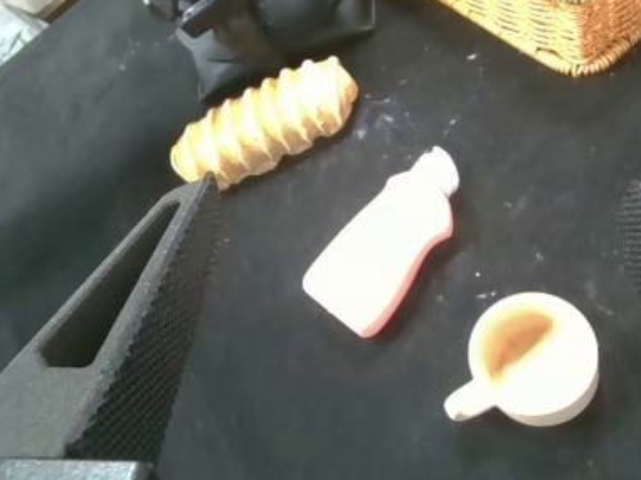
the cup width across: 2.2 inches
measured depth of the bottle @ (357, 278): 12.0 inches
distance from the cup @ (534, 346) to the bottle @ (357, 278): 3.9 inches
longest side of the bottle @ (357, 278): 4.5 inches
